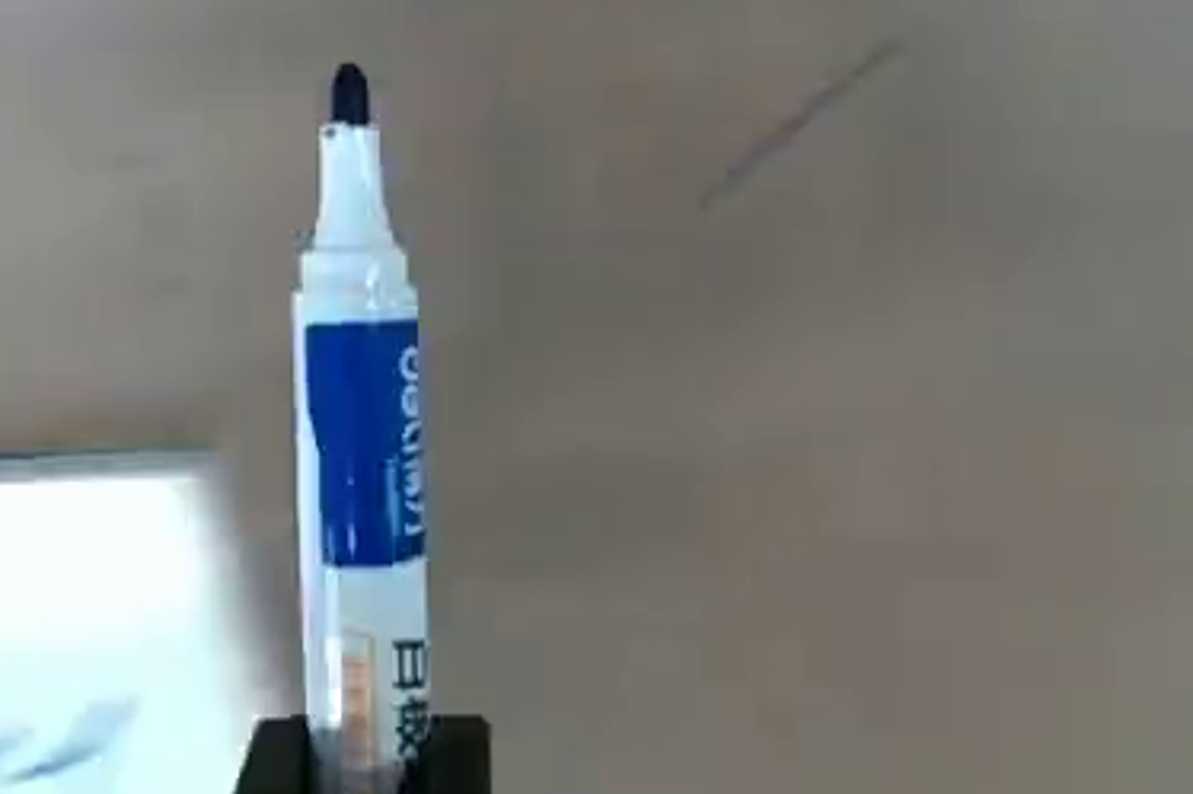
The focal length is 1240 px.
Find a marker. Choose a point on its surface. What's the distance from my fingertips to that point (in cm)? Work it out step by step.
Where the fingertips would meet: pixel (379, 769), depth ~ 15.6 cm
Marker: pixel (362, 499), depth ~ 13.1 cm
Ahead = object depth - fingertip depth = 13.1 - 15.6 = -2.5 cm
Right of the fingertips ~ 0.0 cm
Down from the fingertips ~ -3.7 cm
Total distance = sqrt(ahead**2 + right**2 + down**2) = sqrt((-2.5)**2 + 0.0**2 + (-3.7)**2) = 4.5 cm
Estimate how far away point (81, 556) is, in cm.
29.7
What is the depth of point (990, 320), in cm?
21.7
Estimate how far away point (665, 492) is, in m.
0.251
